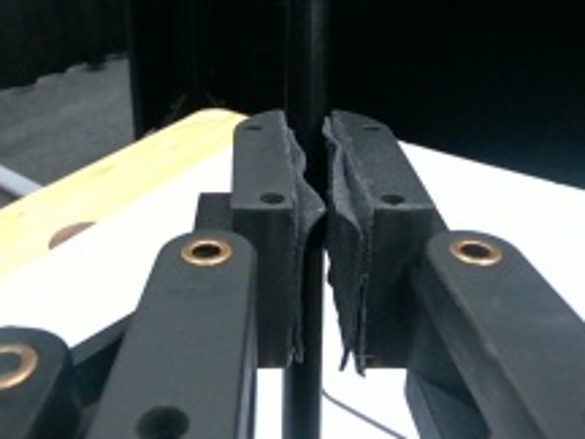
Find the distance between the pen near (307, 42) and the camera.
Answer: Approximately 0.107 m.
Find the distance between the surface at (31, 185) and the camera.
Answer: Approximately 1.603 m.
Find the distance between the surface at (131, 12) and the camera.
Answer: Approximately 1.273 m.
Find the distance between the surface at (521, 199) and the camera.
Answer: Approximately 0.455 m.
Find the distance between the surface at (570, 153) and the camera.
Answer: Approximately 0.804 m.
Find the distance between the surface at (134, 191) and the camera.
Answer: Approximately 0.472 m.
